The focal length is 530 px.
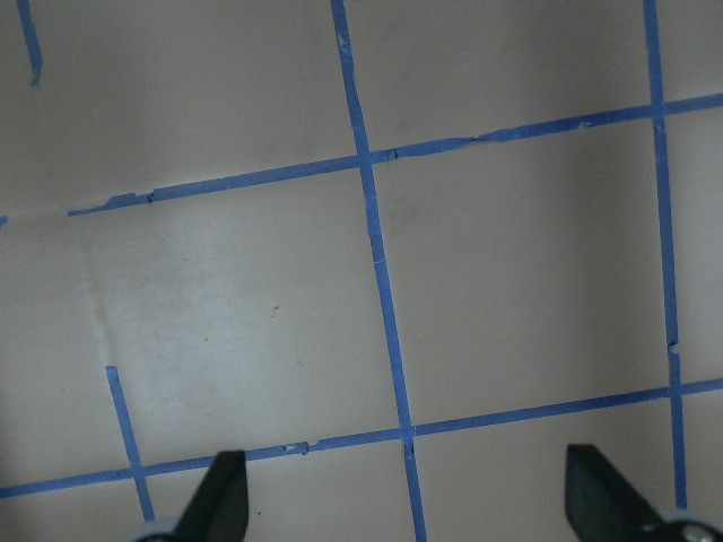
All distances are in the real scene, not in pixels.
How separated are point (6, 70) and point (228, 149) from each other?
188 millimetres

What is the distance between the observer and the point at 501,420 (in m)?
0.47

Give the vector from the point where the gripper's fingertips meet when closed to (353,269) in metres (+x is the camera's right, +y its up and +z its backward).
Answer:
(-0.021, 0.059, -0.285)

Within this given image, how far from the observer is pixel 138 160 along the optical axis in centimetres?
43.1

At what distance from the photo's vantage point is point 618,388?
462mm

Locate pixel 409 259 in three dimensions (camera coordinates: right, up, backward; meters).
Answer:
(0.038, 0.010, -0.444)

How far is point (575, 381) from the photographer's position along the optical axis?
1.513 ft

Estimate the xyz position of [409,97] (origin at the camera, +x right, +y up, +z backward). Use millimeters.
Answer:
(36, 139, -421)

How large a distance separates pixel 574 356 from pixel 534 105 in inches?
8.47

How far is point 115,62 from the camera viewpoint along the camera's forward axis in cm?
41.8

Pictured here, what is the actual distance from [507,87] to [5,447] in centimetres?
54.2

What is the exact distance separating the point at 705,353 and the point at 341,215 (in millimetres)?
338

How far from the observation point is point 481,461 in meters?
0.47

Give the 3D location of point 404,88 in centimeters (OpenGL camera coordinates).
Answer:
(3.3, 14.6, -41.9)

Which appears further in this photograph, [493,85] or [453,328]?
[453,328]

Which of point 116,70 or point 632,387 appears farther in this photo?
point 632,387

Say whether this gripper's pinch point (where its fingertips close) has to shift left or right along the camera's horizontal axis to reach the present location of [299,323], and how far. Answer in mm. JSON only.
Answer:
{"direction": "left", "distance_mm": 67}

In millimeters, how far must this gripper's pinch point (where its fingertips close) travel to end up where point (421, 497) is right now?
357

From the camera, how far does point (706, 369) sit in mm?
458

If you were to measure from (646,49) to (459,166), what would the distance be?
171mm

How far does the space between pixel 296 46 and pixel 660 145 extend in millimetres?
303

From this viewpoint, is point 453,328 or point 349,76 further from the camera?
point 453,328

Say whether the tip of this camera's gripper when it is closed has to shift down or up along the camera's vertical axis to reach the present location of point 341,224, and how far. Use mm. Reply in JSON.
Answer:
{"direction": "up", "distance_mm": 97}

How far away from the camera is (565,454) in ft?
1.59

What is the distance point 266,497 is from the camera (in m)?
0.48
